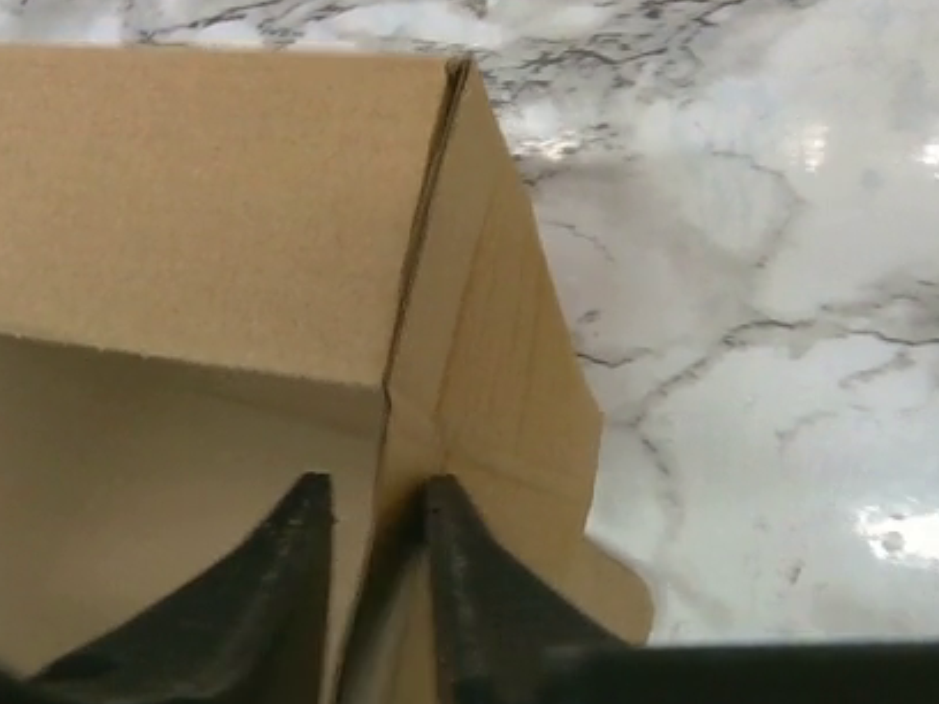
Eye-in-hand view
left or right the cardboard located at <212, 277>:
Left
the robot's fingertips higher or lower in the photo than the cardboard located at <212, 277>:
Lower
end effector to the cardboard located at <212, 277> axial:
1.2 cm
